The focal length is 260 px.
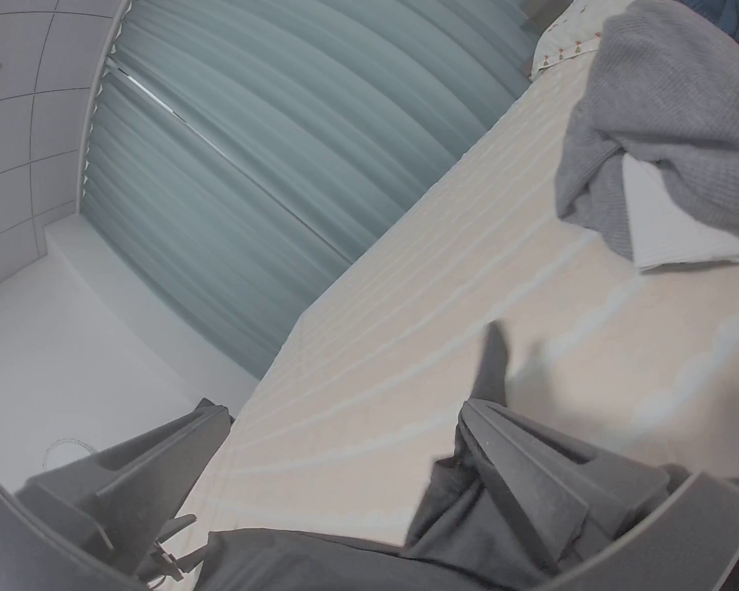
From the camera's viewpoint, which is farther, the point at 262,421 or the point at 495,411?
the point at 262,421

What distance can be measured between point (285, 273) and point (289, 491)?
1.40 m

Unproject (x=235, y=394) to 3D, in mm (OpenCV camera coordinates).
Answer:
(-1204, 930, 2082)

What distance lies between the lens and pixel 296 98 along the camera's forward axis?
1018 mm

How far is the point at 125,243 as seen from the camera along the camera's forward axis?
1.65 m

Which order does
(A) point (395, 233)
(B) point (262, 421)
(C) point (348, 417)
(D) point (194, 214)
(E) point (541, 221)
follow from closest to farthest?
(E) point (541, 221)
(C) point (348, 417)
(B) point (262, 421)
(A) point (395, 233)
(D) point (194, 214)

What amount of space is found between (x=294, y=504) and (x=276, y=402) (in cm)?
37.7

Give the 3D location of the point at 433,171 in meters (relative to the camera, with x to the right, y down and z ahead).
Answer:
(0.313, -0.580, 1.133)

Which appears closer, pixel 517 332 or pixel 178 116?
pixel 517 332

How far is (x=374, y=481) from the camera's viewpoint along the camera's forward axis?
0.20 metres

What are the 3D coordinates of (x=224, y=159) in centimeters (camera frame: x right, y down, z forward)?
(-82.3, -78.1, 121.7)

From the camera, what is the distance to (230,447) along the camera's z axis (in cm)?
62.1

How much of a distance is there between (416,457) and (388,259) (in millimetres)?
556

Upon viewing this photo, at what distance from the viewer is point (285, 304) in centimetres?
170.1

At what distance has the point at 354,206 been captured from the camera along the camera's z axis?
1.27m

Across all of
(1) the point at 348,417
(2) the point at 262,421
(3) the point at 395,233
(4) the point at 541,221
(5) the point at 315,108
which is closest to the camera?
(4) the point at 541,221

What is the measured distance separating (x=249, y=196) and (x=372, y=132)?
30.73 inches

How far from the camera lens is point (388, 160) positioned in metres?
1.14

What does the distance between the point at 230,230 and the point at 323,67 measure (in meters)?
1.10

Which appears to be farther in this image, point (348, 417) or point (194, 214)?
point (194, 214)

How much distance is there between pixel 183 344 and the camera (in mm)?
1937

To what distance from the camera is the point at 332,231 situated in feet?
4.46

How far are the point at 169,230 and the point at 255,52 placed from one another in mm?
1359
